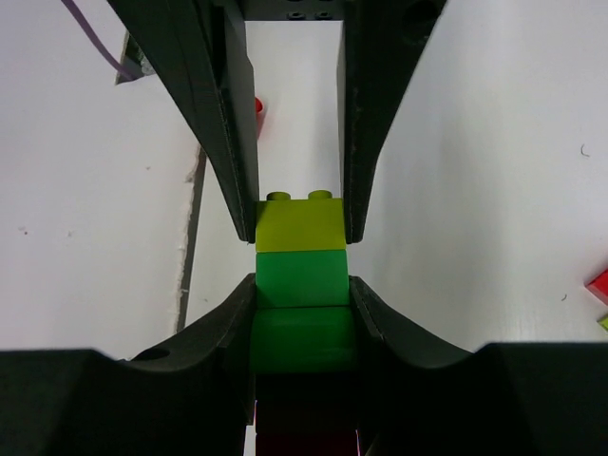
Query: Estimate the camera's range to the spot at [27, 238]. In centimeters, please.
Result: 40.9 centimeters.
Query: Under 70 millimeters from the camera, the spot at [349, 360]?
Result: no
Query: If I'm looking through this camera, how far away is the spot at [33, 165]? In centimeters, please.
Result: Somewhere near 43.7 centimeters.
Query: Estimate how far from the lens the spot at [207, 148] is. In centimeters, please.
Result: Close to 10.5 centimeters.
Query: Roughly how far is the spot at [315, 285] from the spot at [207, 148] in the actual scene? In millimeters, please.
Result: ~56 millimeters
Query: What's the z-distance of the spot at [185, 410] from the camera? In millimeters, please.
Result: Somewhere near 55 millimeters.
